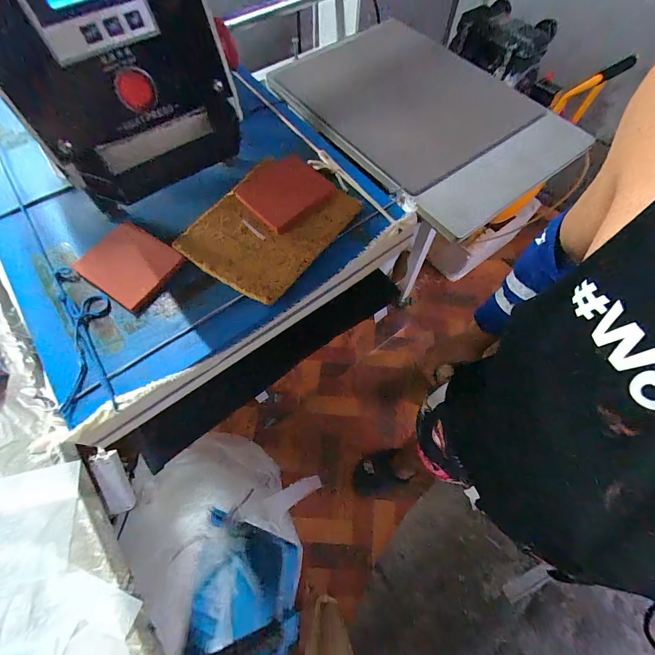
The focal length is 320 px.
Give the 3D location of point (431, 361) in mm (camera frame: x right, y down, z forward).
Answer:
(447, 147, 1388)

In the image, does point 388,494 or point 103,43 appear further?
point 388,494

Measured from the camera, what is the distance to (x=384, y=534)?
1.170 meters

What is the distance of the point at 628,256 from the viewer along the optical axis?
19.2 cm

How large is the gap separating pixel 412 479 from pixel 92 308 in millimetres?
1162

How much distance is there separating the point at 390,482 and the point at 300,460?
1.109ft

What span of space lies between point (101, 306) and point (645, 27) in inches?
71.30

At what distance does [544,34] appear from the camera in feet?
3.361

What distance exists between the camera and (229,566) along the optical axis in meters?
0.646

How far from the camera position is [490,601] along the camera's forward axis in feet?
3.654

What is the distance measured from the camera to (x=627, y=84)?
112.1 cm

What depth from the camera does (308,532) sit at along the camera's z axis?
112.1 centimetres

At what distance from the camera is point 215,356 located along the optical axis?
0.311 meters

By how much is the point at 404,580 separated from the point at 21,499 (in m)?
1.167

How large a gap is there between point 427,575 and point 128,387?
4.307 ft

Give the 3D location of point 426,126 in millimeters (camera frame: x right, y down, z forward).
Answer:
(350, -715, 1147)

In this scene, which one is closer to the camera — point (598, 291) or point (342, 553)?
point (598, 291)

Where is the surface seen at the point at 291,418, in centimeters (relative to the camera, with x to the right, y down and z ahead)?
(-14.2, 36.2, 128.3)

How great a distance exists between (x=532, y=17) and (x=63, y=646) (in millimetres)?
1813

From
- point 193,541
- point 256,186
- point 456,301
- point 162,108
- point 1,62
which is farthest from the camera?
point 456,301

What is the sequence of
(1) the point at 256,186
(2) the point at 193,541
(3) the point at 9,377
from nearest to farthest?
(1) the point at 256,186
(3) the point at 9,377
(2) the point at 193,541

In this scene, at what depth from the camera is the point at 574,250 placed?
331 millimetres

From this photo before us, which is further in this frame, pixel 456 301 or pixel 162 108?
pixel 456 301
